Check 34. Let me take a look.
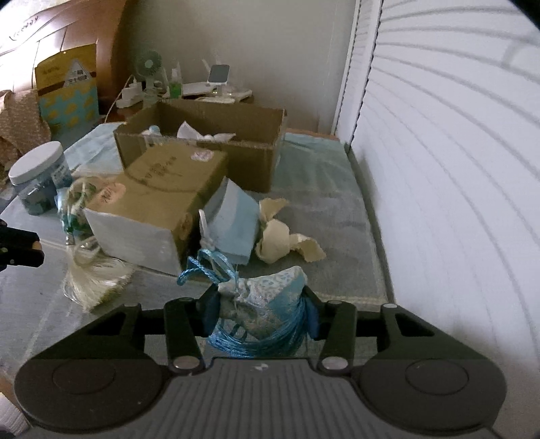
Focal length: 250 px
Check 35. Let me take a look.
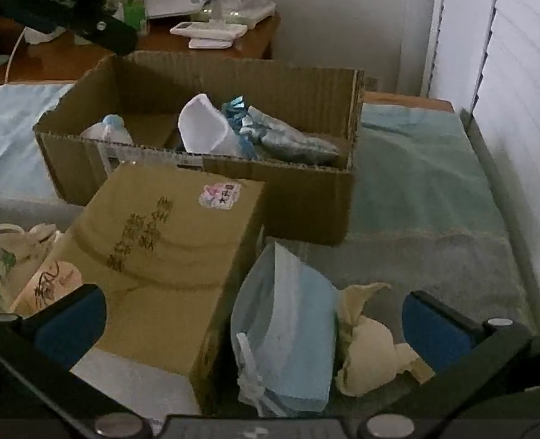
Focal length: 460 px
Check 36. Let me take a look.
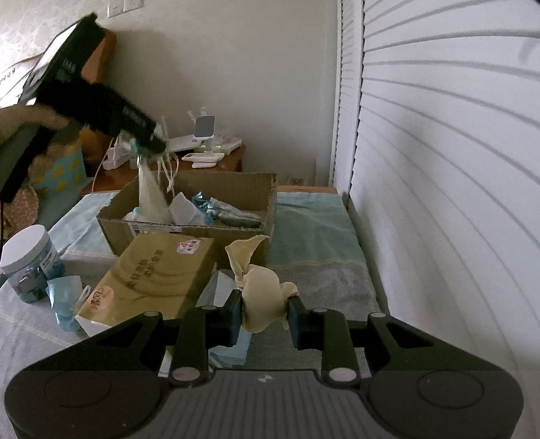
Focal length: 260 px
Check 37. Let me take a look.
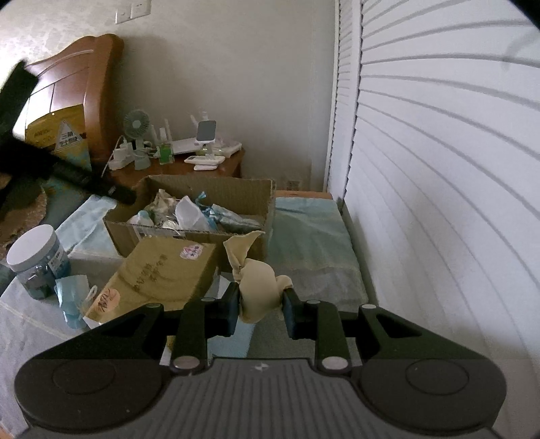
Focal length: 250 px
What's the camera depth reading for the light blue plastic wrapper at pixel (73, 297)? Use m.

roughly 0.225 metres

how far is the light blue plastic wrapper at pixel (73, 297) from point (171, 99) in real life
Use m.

roughly 0.896 metres

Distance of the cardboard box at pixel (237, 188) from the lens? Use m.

roughly 0.385 metres

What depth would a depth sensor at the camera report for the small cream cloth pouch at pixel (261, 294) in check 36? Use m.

roughly 0.125 metres

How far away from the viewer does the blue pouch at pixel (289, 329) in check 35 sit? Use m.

roughly 0.207 metres

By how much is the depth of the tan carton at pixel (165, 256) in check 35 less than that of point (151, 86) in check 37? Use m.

0.617 metres

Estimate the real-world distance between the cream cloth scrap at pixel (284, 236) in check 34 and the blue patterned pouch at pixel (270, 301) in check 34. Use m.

roughly 0.102 metres

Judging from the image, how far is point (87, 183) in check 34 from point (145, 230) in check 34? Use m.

roughly 0.116 metres

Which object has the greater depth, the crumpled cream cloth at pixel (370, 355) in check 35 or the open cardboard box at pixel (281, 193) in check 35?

the open cardboard box

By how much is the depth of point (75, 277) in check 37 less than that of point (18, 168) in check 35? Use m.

0.109 metres

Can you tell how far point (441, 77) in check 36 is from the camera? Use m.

roughly 0.156 metres

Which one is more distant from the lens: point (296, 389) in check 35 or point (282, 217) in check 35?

point (282, 217) in check 35

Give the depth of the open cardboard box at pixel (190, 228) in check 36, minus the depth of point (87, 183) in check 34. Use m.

0.059 metres

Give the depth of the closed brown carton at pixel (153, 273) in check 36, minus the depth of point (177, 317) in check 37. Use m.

0.135 metres

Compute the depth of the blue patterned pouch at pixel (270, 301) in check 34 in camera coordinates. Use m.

roughly 0.118 metres

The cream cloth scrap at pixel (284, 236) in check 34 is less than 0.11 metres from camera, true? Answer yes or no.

no

